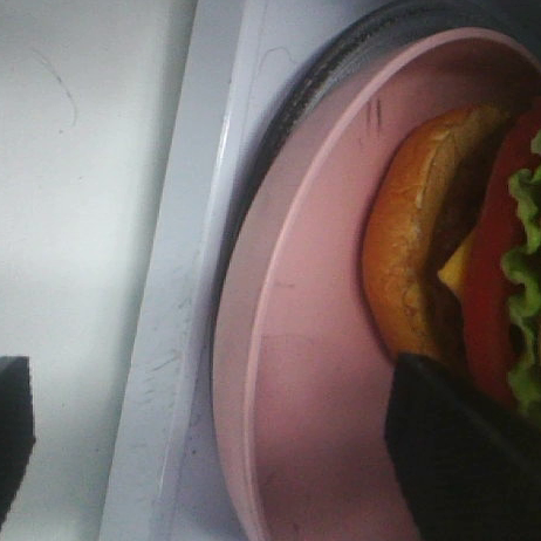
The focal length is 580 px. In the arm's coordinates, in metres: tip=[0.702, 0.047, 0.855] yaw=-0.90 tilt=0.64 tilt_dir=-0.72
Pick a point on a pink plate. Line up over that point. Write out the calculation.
Pink plate: at (305, 374)
Where the gripper would land: (31, 279)
Gap right in the picture: about 0.069 m
Gap up in the picture: about -0.030 m
Picture right, in the arm's axes = (cos(yaw), sin(yaw)) = (cos(-0.90), sin(-0.90)) = (0.622, -0.783)
Picture up, in the arm's axes = (-sin(yaw), cos(yaw)) = (0.783, 0.622)
Move = gap right * picture right + gap up * picture up = 0.069 * (0.622, -0.783) + (-0.030) * (0.783, 0.622) = (0.019, -0.073) m
Goal = tip + move = (0.702, 0.047) + (0.019, -0.073) = (0.721, -0.026) m
Length of the move = sqrt(0.019^2 + (-0.073)^2) = 0.075 m
Already lined up (within 0.02 m)? 0.075 >= 0.02, so no
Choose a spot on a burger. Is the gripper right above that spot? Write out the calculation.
Burger: at (468, 246)
Where the gripper would land: (31, 279)
Gap right in the picture: about 0.093 m
Gap up in the picture: about 0.018 m
Picture right, in the arm's axes = (cos(yaw), sin(yaw)) = (cos(-0.90), sin(-0.90)) = (0.622, -0.783)
Picture up, in the arm's axes = (-sin(yaw), cos(yaw)) = (0.783, 0.622)
Move = gap right * picture right + gap up * picture up = 0.093 * (0.622, -0.783) + 0.018 * (0.783, 0.622) = (0.072, -0.062) m
Goal = tip + move = (0.702, 0.047) + (0.072, -0.062) = (0.774, -0.015) m
Length of the move = sqrt(0.072^2 + (-0.062)^2) = 0.095 m
Lined up (within 0.02 m)? 0.095 >= 0.02, so no
